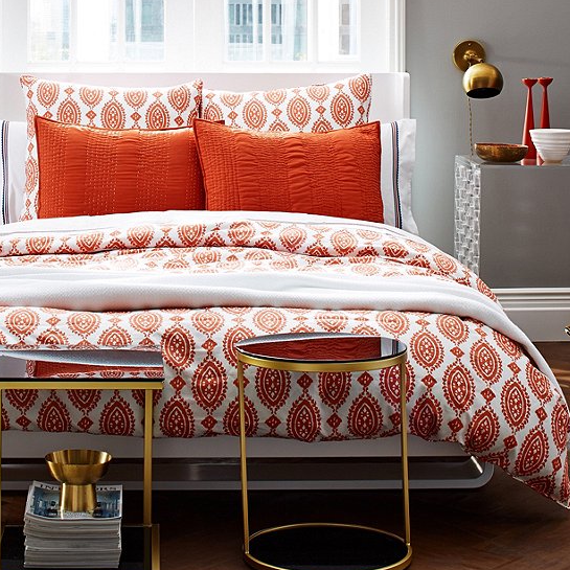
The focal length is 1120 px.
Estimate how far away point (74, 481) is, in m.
2.41
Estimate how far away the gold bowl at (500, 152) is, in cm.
458.6
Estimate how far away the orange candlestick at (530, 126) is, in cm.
480.5
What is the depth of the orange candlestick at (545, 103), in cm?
474.2
